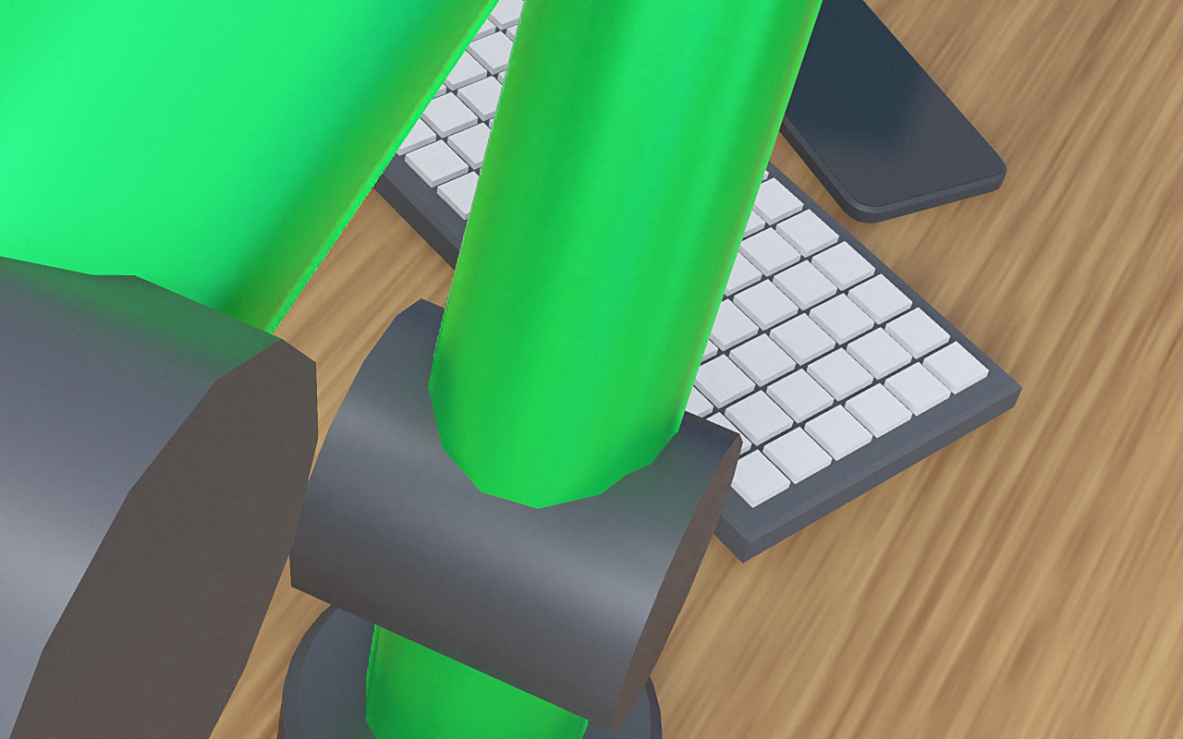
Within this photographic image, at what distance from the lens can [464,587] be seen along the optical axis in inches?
22.73

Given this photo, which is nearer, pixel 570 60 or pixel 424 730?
pixel 570 60

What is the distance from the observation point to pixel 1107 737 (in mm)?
746

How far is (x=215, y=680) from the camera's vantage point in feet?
1.02

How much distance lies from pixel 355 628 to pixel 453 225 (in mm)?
196

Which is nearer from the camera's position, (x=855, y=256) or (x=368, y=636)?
(x=368, y=636)

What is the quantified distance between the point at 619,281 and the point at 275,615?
236 mm

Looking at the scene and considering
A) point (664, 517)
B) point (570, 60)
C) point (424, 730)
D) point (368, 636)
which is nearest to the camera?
point (570, 60)

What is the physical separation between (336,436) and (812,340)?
0.28m

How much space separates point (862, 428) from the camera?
2.611ft

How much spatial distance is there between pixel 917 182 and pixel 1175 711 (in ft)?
0.78

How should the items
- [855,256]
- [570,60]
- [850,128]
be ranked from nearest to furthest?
[570,60] → [855,256] → [850,128]

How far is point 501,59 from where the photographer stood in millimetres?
895

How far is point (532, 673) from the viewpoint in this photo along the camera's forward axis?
58.6cm

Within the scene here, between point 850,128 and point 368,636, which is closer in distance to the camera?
point 368,636

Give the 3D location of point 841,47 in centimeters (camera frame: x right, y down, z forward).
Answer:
(9.9, -12.7, 94.8)

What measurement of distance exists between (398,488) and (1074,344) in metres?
0.37

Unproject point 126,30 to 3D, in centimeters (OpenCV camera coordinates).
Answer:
(-5.5, -4.0, 28.4)

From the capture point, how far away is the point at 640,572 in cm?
56.6

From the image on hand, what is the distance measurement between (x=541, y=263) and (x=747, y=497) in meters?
0.25

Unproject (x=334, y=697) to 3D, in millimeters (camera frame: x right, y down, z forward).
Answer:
(-71, 91, 666)

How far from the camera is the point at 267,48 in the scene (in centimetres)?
29.1

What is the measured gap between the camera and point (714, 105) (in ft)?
1.68
